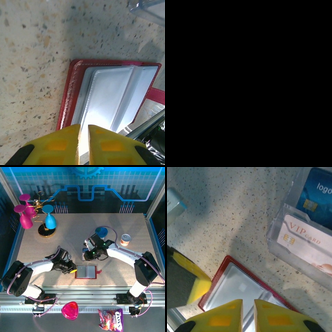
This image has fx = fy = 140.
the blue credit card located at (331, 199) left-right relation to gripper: Right.
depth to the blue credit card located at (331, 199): 107 millimeters.
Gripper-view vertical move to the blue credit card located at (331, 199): Up.
